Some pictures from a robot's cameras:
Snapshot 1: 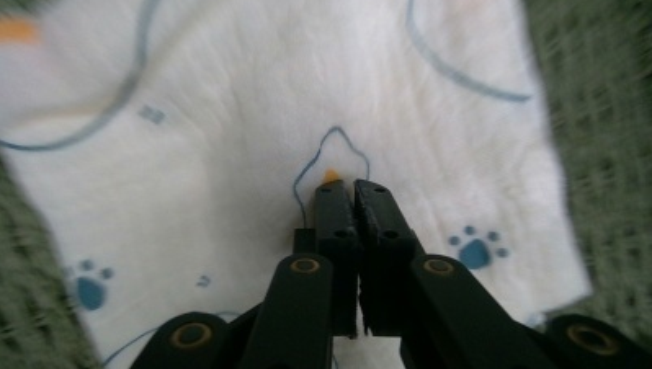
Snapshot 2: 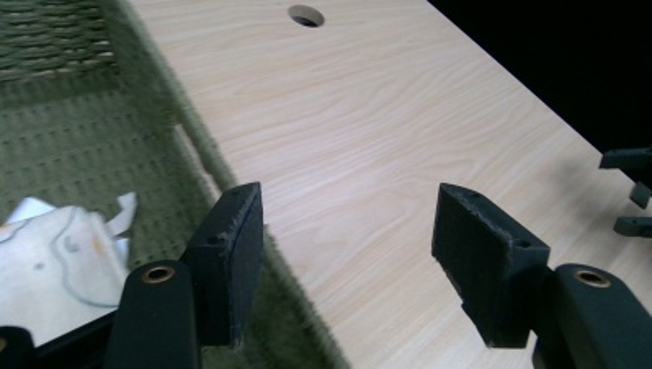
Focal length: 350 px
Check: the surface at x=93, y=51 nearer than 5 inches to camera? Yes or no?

No

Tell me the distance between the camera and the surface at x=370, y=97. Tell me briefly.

The depth is 16.3 inches.

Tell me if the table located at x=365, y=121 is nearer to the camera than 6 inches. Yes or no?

No

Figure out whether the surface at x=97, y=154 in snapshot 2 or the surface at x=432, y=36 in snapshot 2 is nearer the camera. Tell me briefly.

Should be the surface at x=97, y=154 in snapshot 2.

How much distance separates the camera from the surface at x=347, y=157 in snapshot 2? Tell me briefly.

About 13.8 inches.

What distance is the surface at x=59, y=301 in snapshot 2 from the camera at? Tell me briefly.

7.7 inches, roughly.

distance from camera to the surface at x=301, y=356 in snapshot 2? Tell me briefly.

The surface at x=301, y=356 in snapshot 2 sits about 6.8 inches away.

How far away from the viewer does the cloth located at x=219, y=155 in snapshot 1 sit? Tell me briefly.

Maybe 4.5 inches.

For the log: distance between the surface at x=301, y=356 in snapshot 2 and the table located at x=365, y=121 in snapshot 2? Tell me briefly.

I'd say 10.6 inches.

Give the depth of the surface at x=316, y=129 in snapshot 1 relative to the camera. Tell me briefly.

It's roughly 4.6 inches from the lens.

